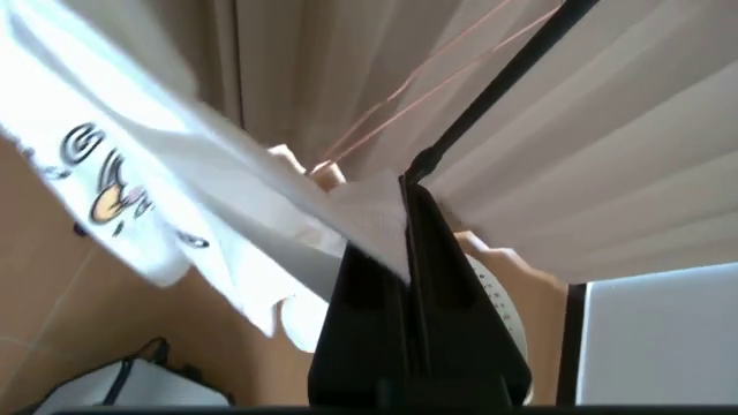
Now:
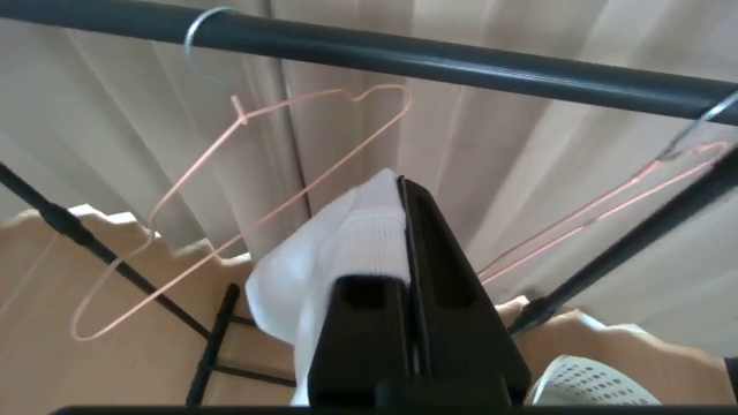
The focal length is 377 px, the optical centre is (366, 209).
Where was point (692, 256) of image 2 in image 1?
[571, 182]
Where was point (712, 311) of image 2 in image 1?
[572, 242]
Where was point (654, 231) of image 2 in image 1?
[529, 56]
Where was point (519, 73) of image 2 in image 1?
out of view
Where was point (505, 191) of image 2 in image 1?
[430, 73]
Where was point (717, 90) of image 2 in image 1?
out of view
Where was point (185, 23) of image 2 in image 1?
out of view
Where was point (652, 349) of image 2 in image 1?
[520, 273]
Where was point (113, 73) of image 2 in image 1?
out of view
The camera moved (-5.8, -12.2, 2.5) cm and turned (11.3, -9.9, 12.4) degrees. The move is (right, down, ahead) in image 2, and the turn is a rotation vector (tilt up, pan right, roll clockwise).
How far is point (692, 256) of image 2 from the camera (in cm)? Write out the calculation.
In image 1: (571, 182)
Lens distortion: small
Without the rotation = (571, 182) rotated by (-11.3, 9.9, -12.4) degrees = (659, 201)
Disparity in y = 201 - 256 = -55 px
Pixels from centre = 201 - 209 = -8 px
Depth = (focal length * move down - pixels from centre * move ahead) / disparity = (377 * (-12.2) - (-8) * 2.5) / (-55) = (-4599.4 - (-20)) / (-55) = -4579.4 / (-55) = 83.3 cm
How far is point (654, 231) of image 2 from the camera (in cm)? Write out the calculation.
In image 1: (529, 56)
Lens distortion: small
Without the rotation = (529, 56) rotated by (-11.3, 9.9, -12.4) degrees = (567, 90)
Disparity in y = 90 - 231 = -141 px
Pixels from centre = 90 - 209 = -119 px
Depth = (focal length * move down - pixels from centre * move ahead) / disparity = (377 * (-12.2) - (-119) * 2.5) / (-141) = (-4599.4 - (-297.5)) / (-141) = -4301.9 / (-141) = 30.5 cm
